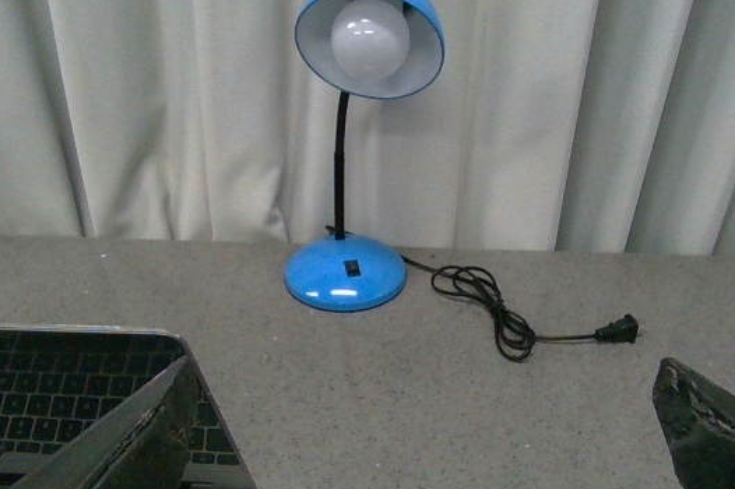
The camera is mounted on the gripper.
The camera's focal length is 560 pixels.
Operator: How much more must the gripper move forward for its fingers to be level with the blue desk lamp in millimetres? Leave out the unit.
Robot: 361
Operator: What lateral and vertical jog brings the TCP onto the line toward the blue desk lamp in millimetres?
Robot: 8 to the left / 3 up
